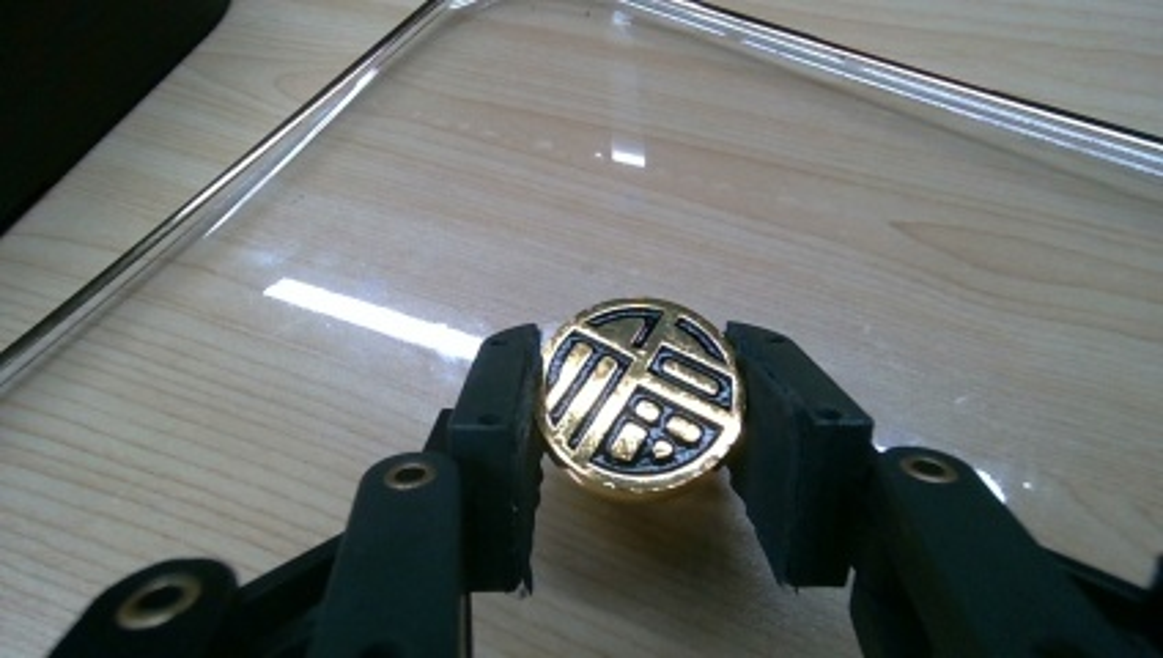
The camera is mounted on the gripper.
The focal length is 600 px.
Find the distance between the gold medallion and the camera. ~8.5 centimeters
Set the gripper width for the gold medallion: how wide is it? ~2.8 centimeters
